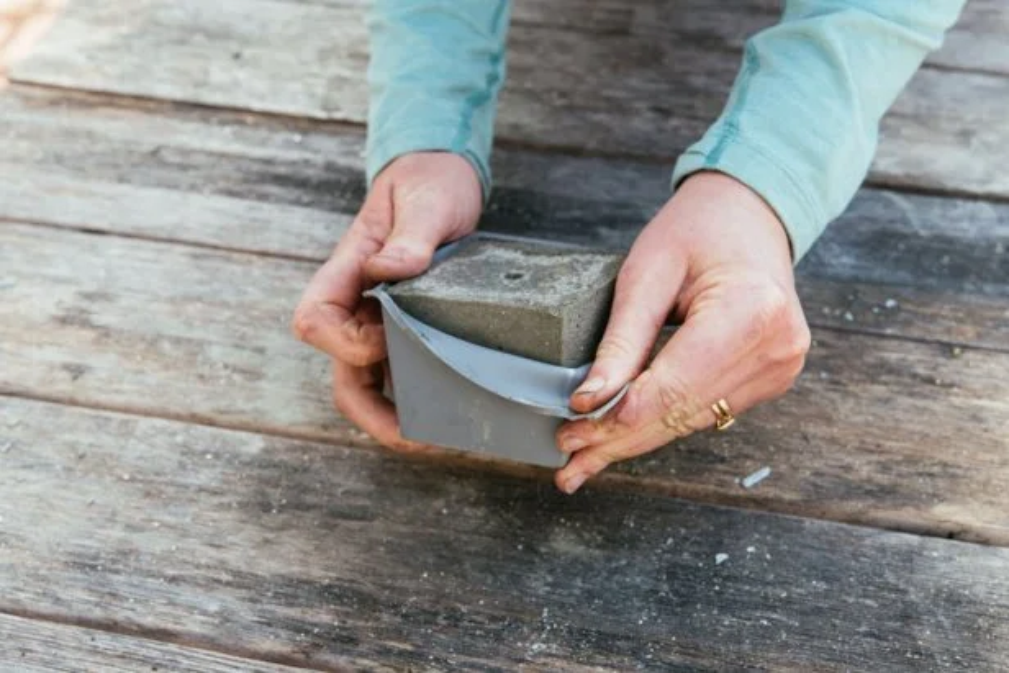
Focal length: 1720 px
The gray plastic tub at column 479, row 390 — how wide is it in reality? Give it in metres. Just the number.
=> 0.102
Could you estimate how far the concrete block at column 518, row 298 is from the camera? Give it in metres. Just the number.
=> 0.655
